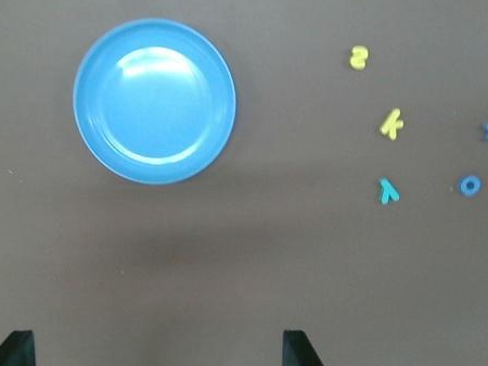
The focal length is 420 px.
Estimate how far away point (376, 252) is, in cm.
57.3
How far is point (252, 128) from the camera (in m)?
0.538
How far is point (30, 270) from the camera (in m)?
0.587
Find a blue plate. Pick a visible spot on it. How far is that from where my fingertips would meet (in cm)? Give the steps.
Where the fingertips would meet: pixel (160, 339), depth ~ 16.4 cm
Blue plate: pixel (155, 100), depth ~ 52.5 cm
Ahead = object depth - fingertip depth = 52.5 - 16.4 = 36.1 cm
Right of the fingertips ~ -2.8 cm
Down from the fingertips ~ -16.2 cm
Straight-line distance = sqrt(ahead**2 + right**2 + down**2) = sqrt(36.1**2 + (-2.8)**2 + (-16.2)**2) = 39.7 cm
